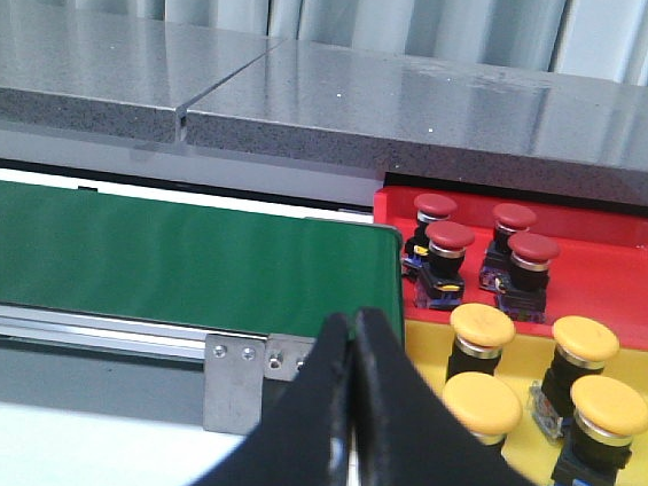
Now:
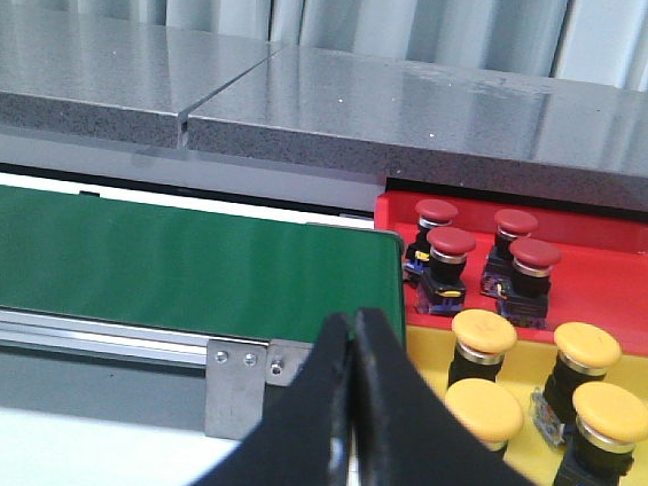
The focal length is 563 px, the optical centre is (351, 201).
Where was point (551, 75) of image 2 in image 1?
[550, 69]
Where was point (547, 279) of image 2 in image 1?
[546, 273]
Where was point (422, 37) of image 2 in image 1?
[421, 31]
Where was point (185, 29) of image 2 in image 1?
[183, 24]
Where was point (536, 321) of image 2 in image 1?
[534, 315]
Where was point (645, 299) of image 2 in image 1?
[643, 293]
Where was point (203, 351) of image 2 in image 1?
[201, 345]
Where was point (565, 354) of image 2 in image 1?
[564, 348]
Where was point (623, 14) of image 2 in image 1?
[622, 8]
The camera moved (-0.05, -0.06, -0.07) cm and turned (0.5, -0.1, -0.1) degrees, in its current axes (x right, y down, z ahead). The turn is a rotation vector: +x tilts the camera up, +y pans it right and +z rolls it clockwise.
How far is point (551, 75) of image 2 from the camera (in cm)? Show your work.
Same point in image 1: (550, 69)
Lens distortion: small
Corrected for the turn = (550, 69) rotated by (-0.5, 0.1, 0.1) degrees = (551, 74)
Disparity in y = 74 − 75 = -1 px, too small to triangulate
Estimated depth ≈ 121.5 cm
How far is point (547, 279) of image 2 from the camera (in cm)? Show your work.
Same point in image 1: (546, 273)
Lens distortion: small
Corrected for the turn = (546, 273) rotated by (-0.5, 0.1, 0.1) degrees = (547, 278)
Disparity in y = 278 − 279 = -1 px, too small to triangulate
Estimated depth ≈ 43.4 cm
